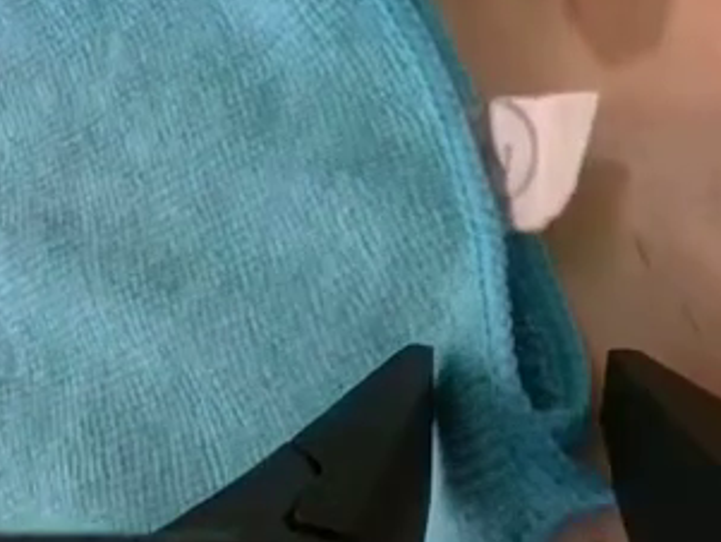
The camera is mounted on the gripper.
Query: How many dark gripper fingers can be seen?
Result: Two
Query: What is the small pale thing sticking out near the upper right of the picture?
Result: A white fabric tag
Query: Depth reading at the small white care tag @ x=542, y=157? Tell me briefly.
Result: 0.108 metres.
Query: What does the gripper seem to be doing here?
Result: It seems to be grasping the edge or corner of a blue-green cloth.
